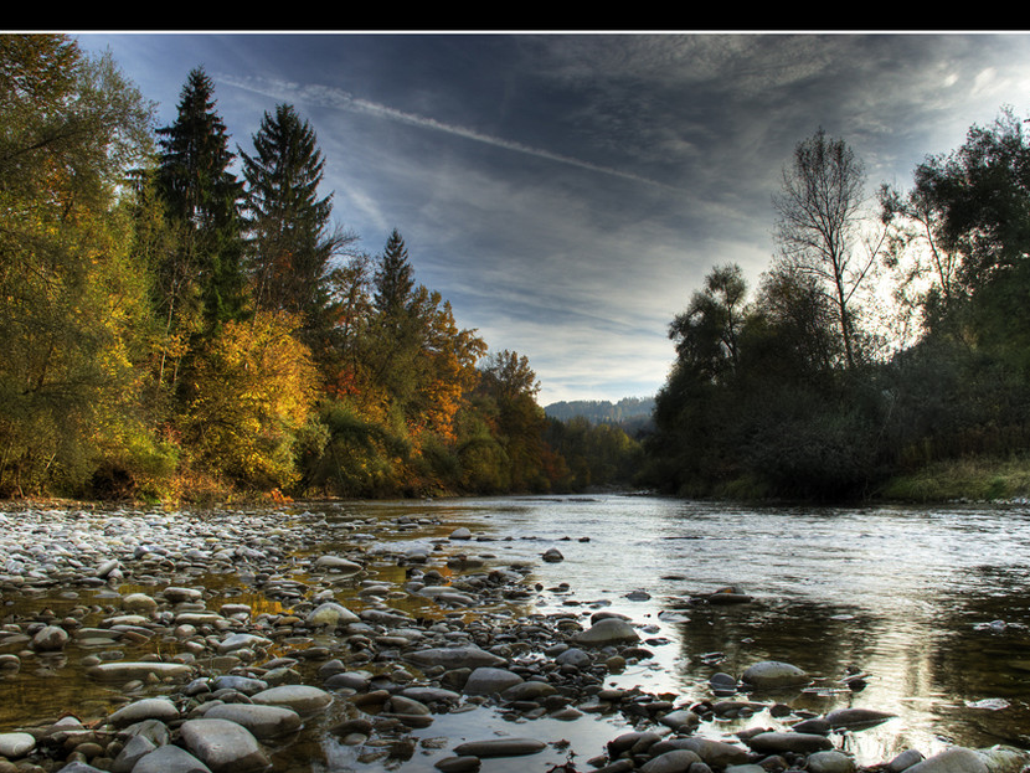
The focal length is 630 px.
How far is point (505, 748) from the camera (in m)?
2.08
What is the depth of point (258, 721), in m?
2.27
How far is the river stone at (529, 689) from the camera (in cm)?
271.3
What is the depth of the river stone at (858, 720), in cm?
235.2
